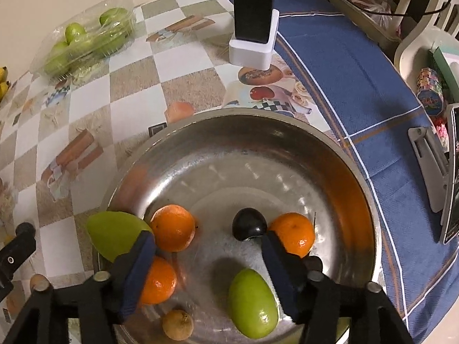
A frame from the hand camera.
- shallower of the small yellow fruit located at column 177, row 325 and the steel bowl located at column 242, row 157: The small yellow fruit
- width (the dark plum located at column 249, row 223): 26 millimetres
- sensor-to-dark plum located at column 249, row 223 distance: 154 millimetres
